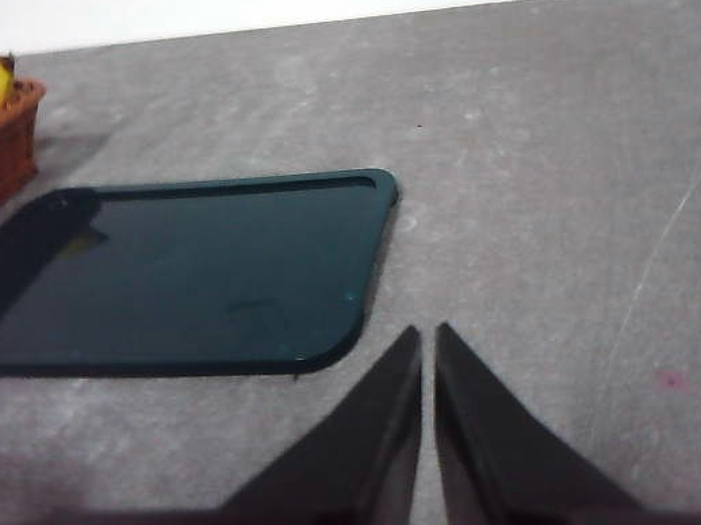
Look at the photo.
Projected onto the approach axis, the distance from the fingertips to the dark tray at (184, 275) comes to 203 millimetres.
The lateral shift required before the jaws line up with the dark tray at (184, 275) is 136 millimetres to the left.
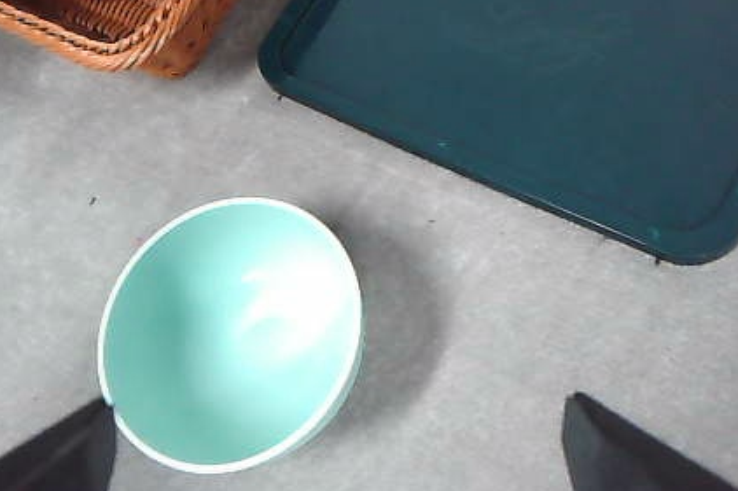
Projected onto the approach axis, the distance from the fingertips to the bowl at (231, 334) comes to 242 millimetres.
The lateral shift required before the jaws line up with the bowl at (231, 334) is 54 millimetres to the left.
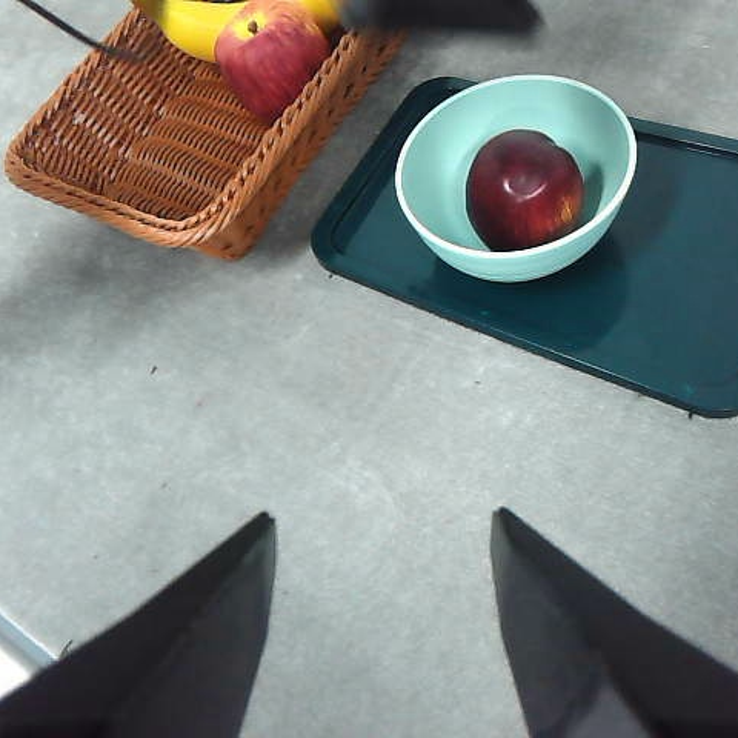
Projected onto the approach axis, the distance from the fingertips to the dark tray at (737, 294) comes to 237 millimetres.
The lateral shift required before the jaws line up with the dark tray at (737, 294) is 180 millimetres to the right.
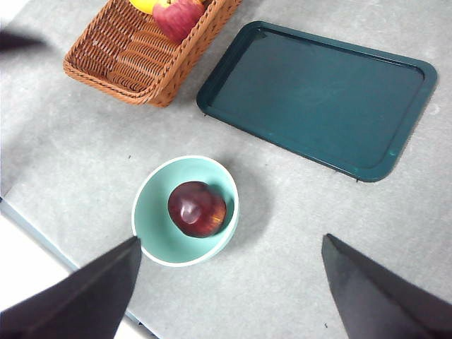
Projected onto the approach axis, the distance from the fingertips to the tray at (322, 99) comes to 297 millimetres.
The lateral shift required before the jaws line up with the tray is 113 millimetres to the right.
